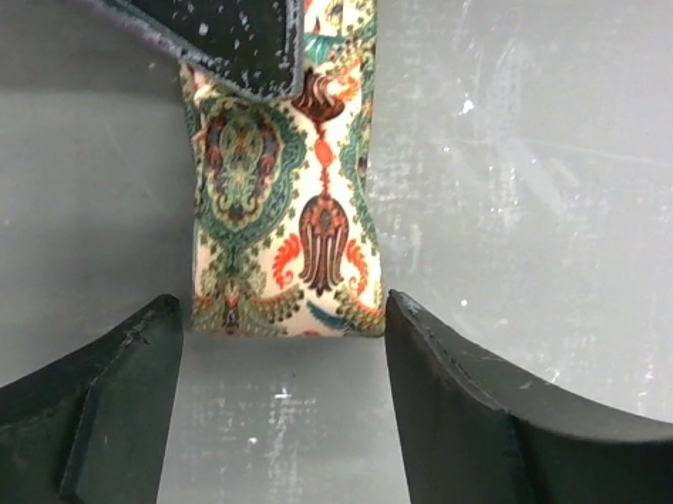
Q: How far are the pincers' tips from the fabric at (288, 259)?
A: 28 millimeters
